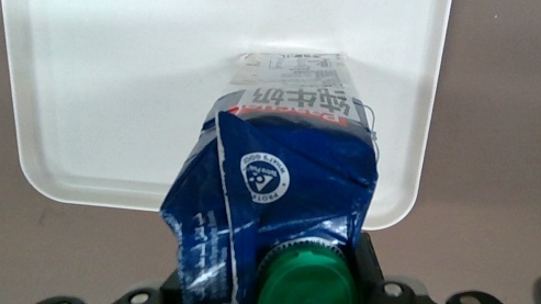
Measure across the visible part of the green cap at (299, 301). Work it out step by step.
True span ≈ 2.7 cm
Endpoints: (258, 301), (356, 301)
Span in pixels = 356 - 258 = 98 px
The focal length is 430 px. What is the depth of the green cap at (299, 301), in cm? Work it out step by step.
Depth = focal length × true span / span in pixels = 430 × 2.7 / 98 = 11.8 cm
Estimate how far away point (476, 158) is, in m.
0.329
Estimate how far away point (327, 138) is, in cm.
13.6
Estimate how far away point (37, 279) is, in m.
0.365
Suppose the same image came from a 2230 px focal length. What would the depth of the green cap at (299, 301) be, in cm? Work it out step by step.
Depth = focal length × true span / span in pixels = 2230 × 2.7 / 98 = 61.4 cm
